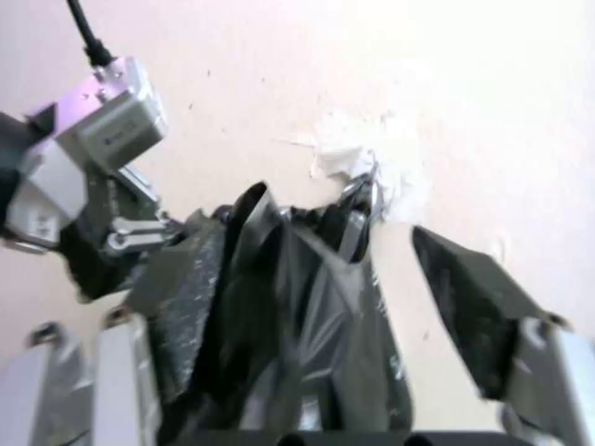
### Please report the distance between the lens and the pale wall seen at (471, 93). Roughly is fine. Spell it out.
thirty-six centimetres

### Please report the distance between the lens and the spot at (443, 77). Roughly is fine. Spell it out.
thirty-six centimetres

### Please report the distance between the lens and the spot at (470, 43). Roughly is fine. Spell it out.
thirty-six centimetres

